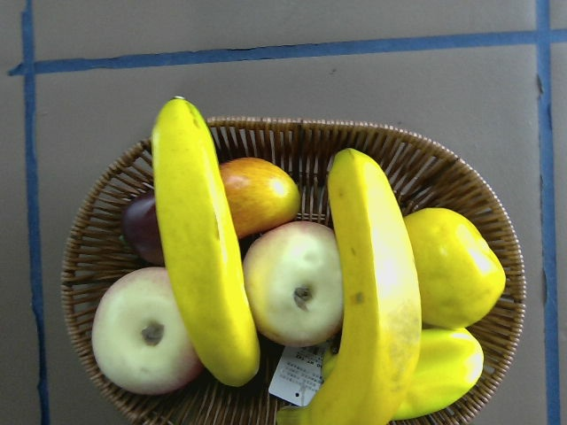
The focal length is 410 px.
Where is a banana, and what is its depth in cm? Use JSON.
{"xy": [199, 241], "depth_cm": 22.3}
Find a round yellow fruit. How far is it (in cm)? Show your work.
Pixel: (462, 276)
Edge pixels: (447, 209), (469, 325)
Span in pixels = sqrt((469 - 447)**2 + (325 - 209)**2) = 118 px
True span ~ 7.2 cm
Distance = focal length * true span / span in pixels = 410 * 7.2 / 118 = 25.0 cm
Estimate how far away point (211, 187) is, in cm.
23.0
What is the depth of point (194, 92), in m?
0.323
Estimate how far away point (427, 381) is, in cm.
24.8
